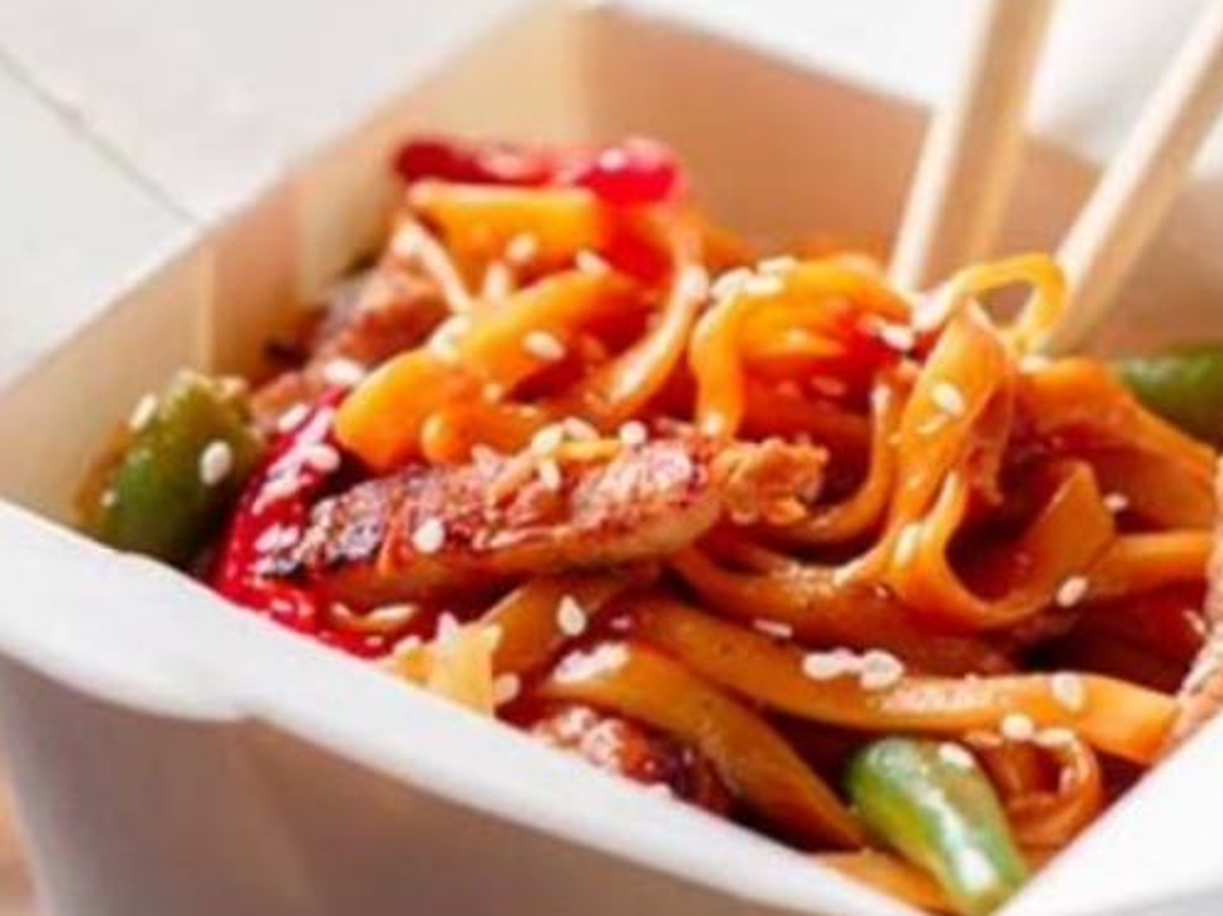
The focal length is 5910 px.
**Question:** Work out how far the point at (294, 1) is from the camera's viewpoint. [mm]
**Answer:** 521 millimeters, roughly.

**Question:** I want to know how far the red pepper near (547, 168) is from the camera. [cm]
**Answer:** Estimated at 51.2 centimeters.

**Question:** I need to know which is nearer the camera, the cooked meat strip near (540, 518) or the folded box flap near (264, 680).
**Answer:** The folded box flap, it seems.

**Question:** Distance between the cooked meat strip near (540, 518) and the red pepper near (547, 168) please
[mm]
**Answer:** It comes to 60 millimeters.

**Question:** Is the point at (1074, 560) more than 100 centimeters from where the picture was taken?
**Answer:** No

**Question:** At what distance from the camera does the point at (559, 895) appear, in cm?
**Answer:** I'd estimate 41.6 centimeters.

